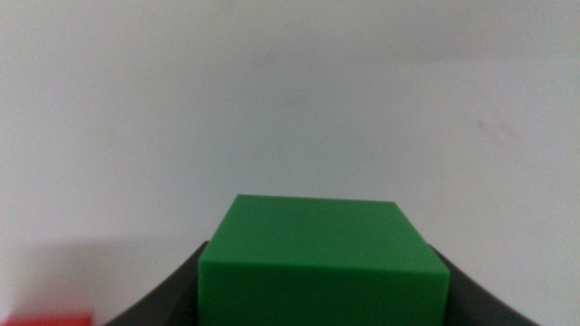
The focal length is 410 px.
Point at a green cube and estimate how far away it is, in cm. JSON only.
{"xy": [313, 262], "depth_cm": 9.0}
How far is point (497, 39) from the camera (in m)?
0.252
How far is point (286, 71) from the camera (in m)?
0.249
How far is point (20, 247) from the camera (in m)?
0.243
